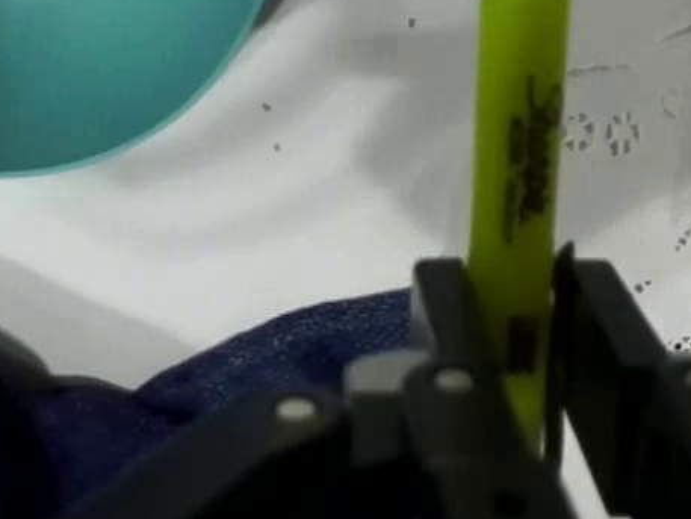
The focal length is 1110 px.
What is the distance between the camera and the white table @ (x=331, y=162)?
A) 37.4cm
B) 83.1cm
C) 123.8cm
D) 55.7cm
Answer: A)
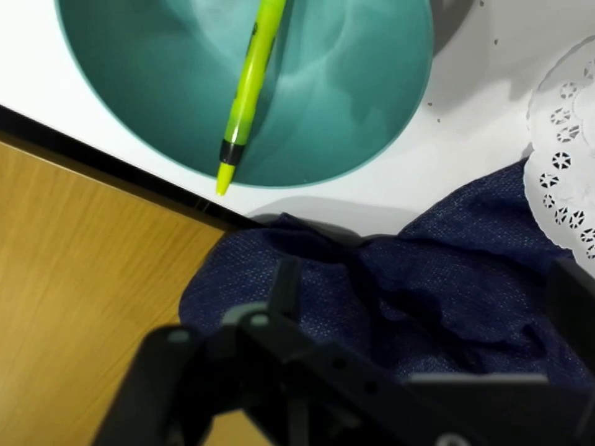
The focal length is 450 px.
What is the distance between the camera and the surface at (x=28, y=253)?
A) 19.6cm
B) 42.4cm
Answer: B)
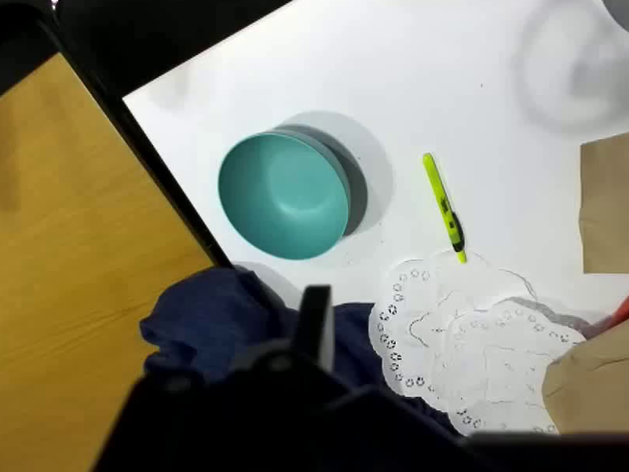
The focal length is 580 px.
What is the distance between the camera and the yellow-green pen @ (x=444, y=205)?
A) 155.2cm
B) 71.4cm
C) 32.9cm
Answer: B)
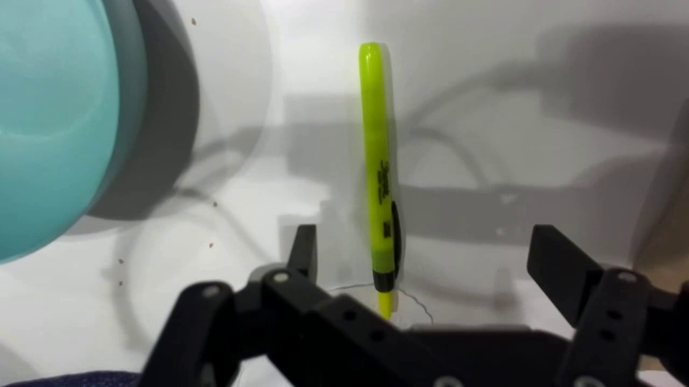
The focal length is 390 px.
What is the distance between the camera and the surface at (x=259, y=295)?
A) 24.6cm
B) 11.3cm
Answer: B)
